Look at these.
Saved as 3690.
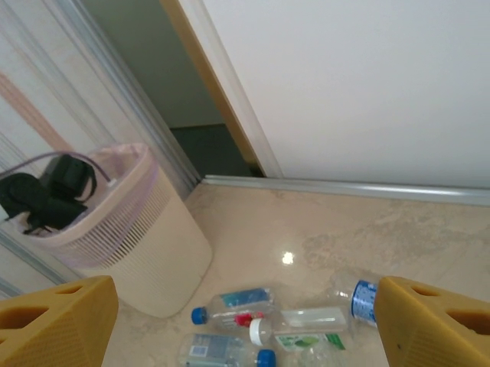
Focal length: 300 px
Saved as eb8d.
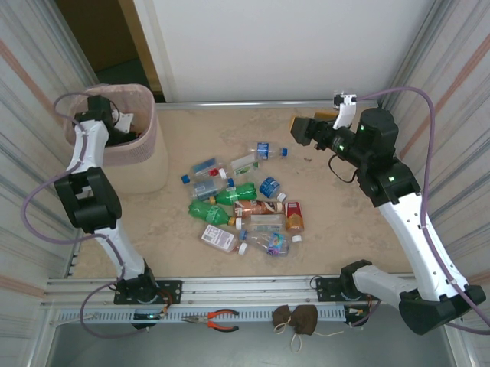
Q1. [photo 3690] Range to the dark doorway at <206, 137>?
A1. 123in

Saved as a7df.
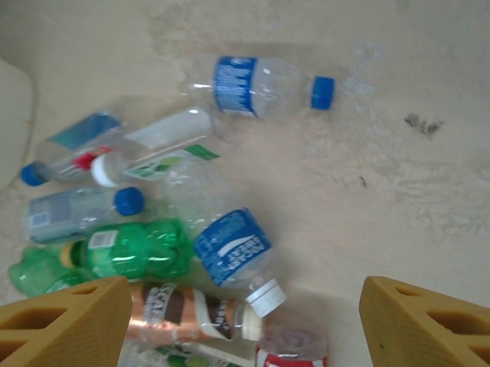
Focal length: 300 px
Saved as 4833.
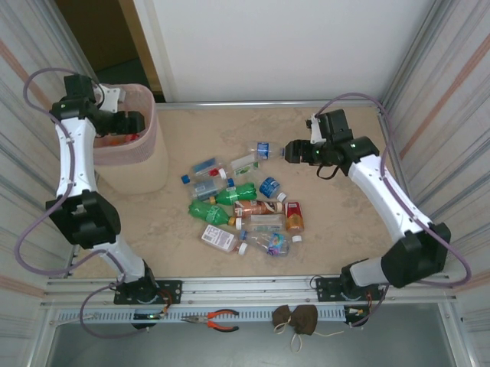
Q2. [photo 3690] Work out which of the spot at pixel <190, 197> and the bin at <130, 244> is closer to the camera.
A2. The bin at <130, 244>

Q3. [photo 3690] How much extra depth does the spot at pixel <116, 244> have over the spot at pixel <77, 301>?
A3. 17in

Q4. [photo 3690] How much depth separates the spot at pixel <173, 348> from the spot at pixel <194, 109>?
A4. 101in

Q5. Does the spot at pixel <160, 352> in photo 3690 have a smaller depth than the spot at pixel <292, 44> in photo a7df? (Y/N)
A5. N

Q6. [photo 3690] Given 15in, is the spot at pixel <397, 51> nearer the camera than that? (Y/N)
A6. N

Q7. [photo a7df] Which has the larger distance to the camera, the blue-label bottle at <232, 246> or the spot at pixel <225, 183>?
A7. The spot at pixel <225, 183>

